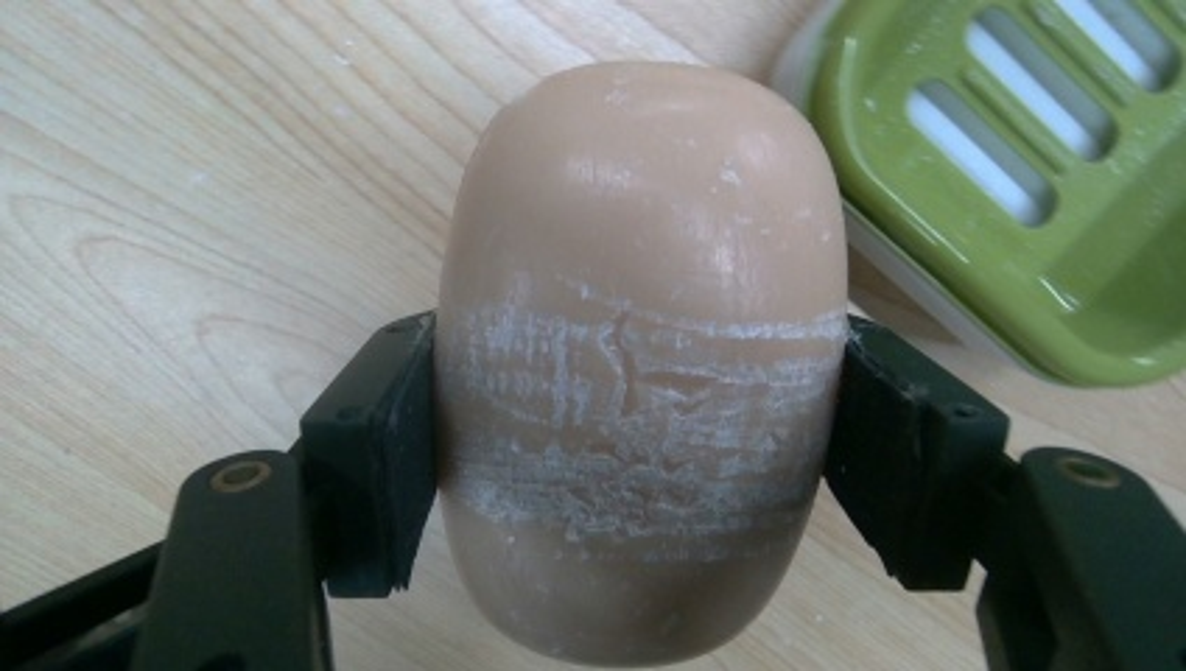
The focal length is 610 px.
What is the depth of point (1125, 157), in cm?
13.1
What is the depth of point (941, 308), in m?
0.13
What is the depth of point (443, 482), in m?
0.09
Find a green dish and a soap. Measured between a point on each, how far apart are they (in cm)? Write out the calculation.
Green dish: at (1019, 180), depth: about 12.9 cm
Soap: at (644, 348), depth: about 6.9 cm
Offset across the image: about 9.3 cm
Depth offset = 12.9 - 6.9 = 6.0 cm
Distance = sqrt(offset across the image^2 + depth offset^2) = sqrt(9.3^2 + 6.0^2) = 11.1 cm
